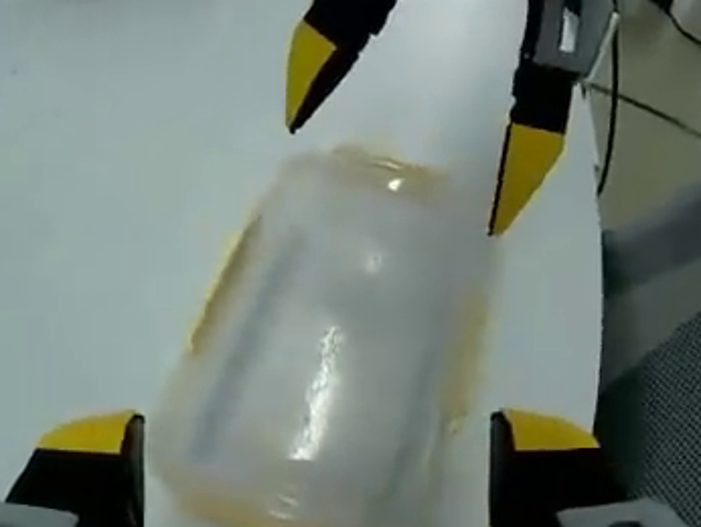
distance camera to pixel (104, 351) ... 231 mm
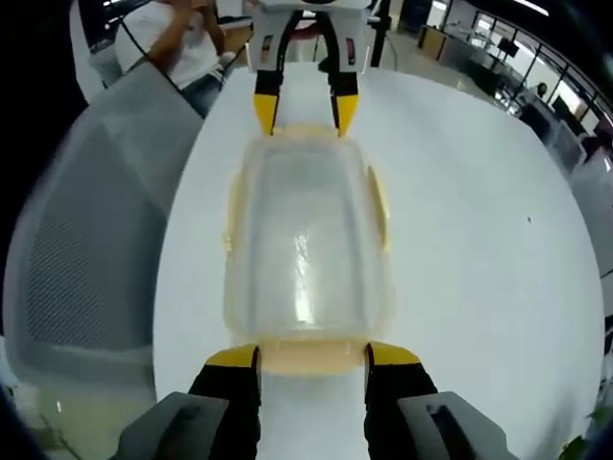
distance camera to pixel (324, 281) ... 187 mm
